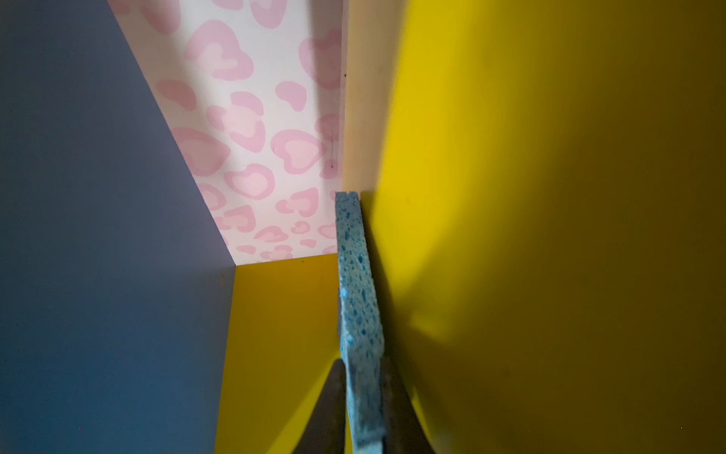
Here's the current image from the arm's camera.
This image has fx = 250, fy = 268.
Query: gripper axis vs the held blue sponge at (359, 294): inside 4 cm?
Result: Yep.
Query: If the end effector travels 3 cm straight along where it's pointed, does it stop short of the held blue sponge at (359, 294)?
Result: Nope.
